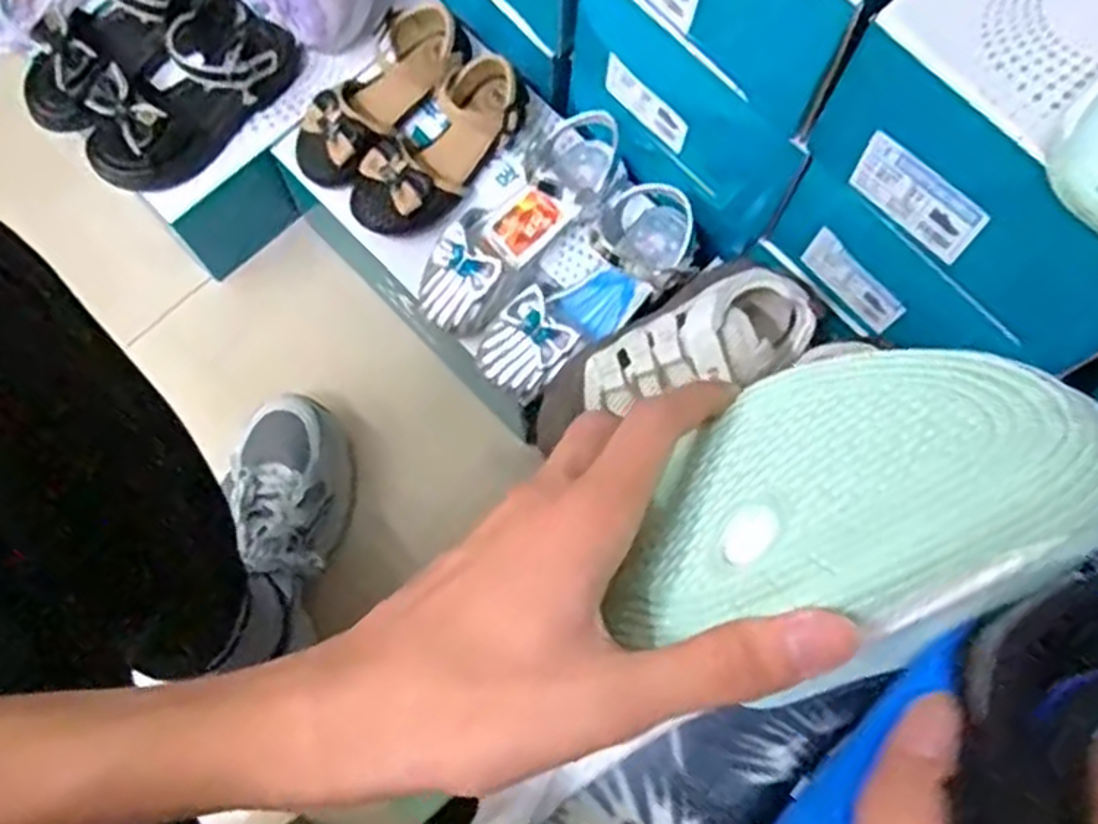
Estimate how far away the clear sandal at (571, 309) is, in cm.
67.9
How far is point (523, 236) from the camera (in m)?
0.656
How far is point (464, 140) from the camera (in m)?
0.688
